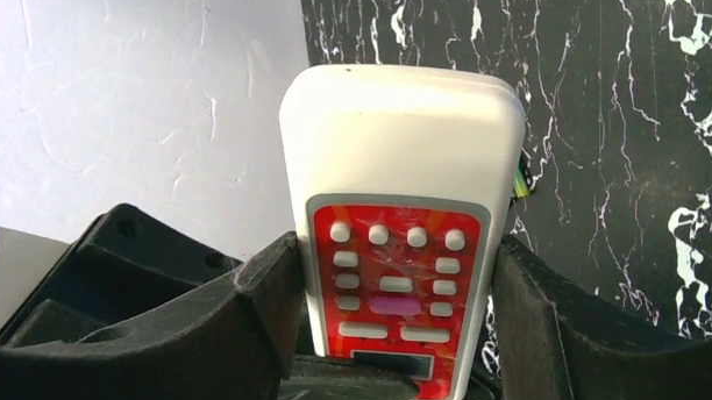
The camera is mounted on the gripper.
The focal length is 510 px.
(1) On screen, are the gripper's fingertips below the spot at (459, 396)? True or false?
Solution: false
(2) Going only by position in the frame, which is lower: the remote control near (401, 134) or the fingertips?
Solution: the fingertips
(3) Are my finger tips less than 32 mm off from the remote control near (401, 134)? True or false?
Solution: false
